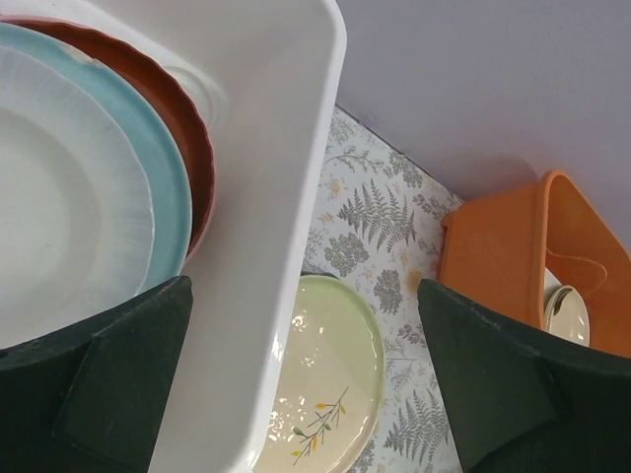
Would you say point 418,32 sits under 800 millimeters away from the camera? yes
What is the depth value of point 252,92? about 350 millimeters
Give the 3D distance separating point 171,341 and point 418,32. about 396 millimeters
Estimate the camera's range to point 135,310. about 107 millimeters
Taking point 21,407 as the closer one, how much farther is point 503,262? about 429 millimeters
What distance is point 171,341 from the camera at? about 129 millimeters
is point 492,221 closer than 1000 millimeters to the camera yes
Taking depth into account, what's the distance between point 503,262 and point 135,310? about 487 millimeters
